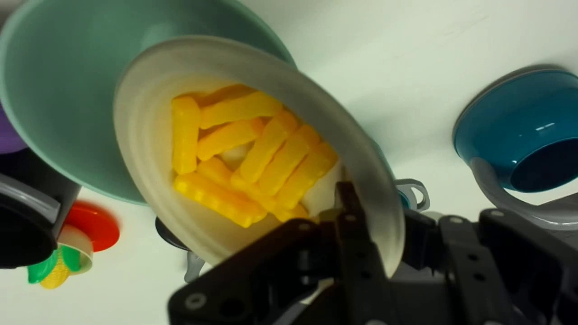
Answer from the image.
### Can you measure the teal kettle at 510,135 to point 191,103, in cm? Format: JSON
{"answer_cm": 28.3}

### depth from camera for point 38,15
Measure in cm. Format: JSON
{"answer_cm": 16.0}

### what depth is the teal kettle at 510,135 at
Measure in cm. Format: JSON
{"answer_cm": 30.1}

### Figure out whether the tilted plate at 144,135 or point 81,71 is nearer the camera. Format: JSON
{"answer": "tilted plate at 144,135"}

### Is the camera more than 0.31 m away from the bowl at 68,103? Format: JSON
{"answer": false}

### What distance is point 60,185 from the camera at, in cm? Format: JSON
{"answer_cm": 27.6}

